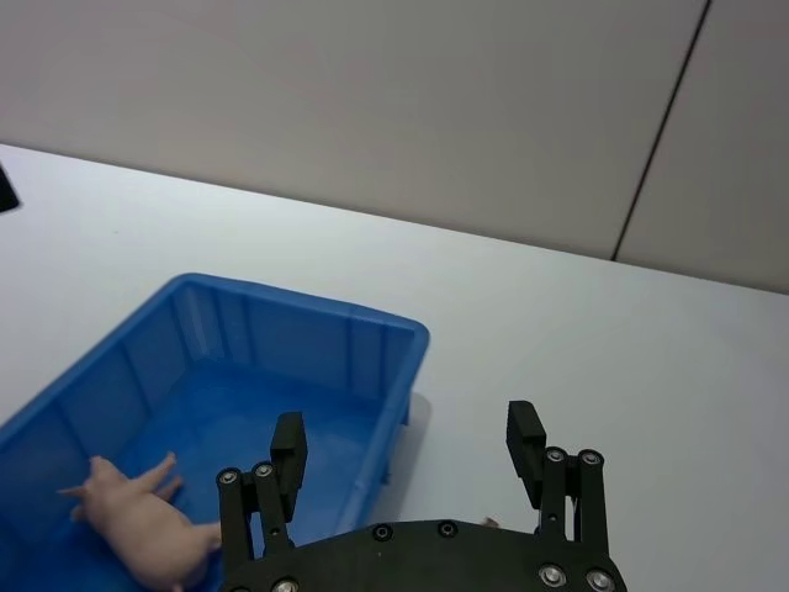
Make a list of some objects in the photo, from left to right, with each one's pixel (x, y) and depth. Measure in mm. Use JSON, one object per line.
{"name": "pink toy pig", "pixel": [159, 546], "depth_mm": 222}
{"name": "blue plastic bin", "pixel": [204, 371], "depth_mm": 348}

